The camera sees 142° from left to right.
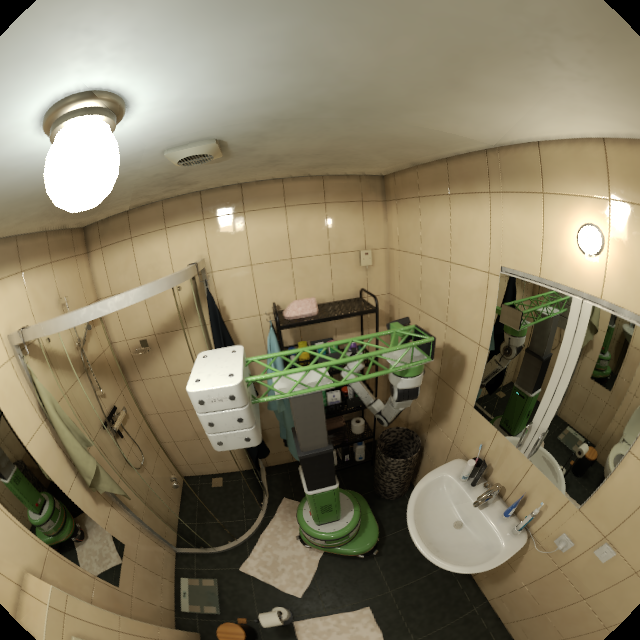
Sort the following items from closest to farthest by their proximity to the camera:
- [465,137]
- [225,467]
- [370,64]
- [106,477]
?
[370,64]
[465,137]
[106,477]
[225,467]

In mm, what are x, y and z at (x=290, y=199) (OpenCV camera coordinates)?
(-178, -727, 1432)

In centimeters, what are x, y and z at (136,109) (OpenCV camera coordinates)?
(-34.7, -39.8, 27.9)

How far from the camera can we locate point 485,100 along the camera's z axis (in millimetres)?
341

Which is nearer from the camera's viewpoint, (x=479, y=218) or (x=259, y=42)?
(x=259, y=42)

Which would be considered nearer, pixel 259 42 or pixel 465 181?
pixel 259 42

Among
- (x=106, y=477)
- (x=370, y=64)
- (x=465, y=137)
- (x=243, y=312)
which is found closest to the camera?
(x=370, y=64)

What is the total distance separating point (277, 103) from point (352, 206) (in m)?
1.176

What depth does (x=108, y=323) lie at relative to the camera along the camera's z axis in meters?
1.369

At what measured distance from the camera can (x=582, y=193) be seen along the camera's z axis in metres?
0.396

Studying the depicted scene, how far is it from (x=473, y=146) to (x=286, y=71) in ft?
2.593

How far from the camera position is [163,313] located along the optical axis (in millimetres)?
1465

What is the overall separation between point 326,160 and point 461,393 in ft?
4.387

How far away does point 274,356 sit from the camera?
2.900ft

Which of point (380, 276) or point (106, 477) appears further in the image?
point (380, 276)

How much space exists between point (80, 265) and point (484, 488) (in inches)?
103.37

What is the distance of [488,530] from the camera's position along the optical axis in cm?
71.5

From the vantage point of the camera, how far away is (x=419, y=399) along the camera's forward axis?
1.611m

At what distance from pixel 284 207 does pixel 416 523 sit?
182.7cm

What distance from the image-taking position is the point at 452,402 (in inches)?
49.24

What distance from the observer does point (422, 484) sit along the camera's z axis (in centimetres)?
103.8

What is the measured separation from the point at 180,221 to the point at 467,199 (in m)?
1.524

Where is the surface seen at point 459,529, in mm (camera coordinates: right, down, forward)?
(690, 1036, 840)
